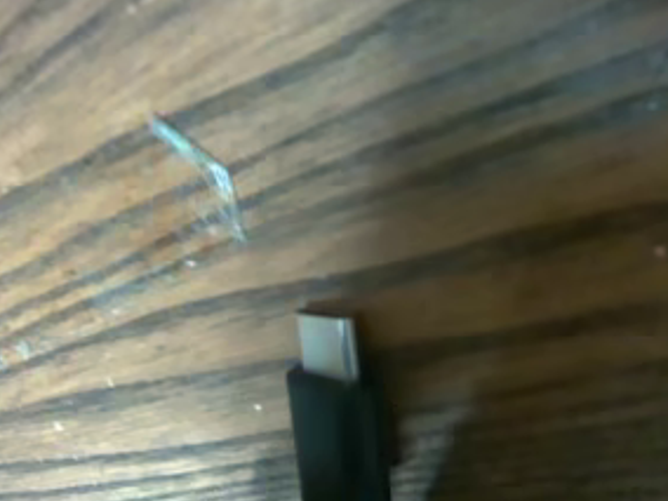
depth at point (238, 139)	8.3 cm
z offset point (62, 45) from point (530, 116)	2.0 cm
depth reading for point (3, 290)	11.2 cm
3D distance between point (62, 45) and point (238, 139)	2.4 cm
